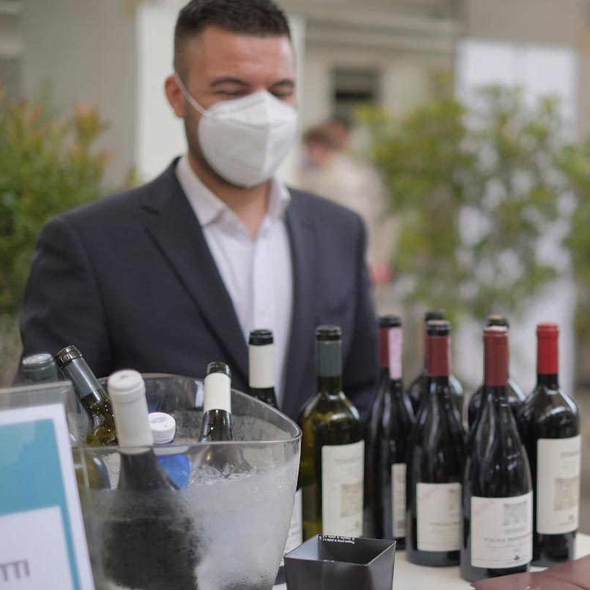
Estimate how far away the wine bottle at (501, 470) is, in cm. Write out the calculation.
Edges: (496, 327), (496, 576)
Real size ≈ 29.8 cm
Size in pixels = 576 − 327 = 249 px
Focal length ≈ 1300 px
Depth = focal length × real size ÷ size in pixels = 1300 × 29.8 ÷ 249 = 155.6 cm
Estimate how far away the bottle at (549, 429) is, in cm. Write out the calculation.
Edges: (540, 322), (566, 562)
Real size ≈ 29.7 cm
Size in pixels = √((566 − 540)² + (562 − 322)²) = 241 px
Depth = focal length × real size ÷ size in pixels = 1300 × 29.7 ÷ 241 = 160.2 cm
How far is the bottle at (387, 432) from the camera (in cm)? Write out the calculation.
Edges: (396, 316), (382, 538)
Real size ≈ 28.8 cm
Size in pixels = √((396 − 382)² + (538 − 316)²) = 222 px
Depth = focal length × real size ÷ size in pixels = 1300 × 28.8 ÷ 222 = 168.6 cm
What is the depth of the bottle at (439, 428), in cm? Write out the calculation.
Edges: (442, 320), (431, 566)
Real size ≈ 30.5 cm
Size in pixels = √((442 − 431)² + (566 − 320)²) = 246 px
Depth = focal length × real size ÷ size in pixels = 1300 × 30.5 ÷ 246 = 161.2 cm
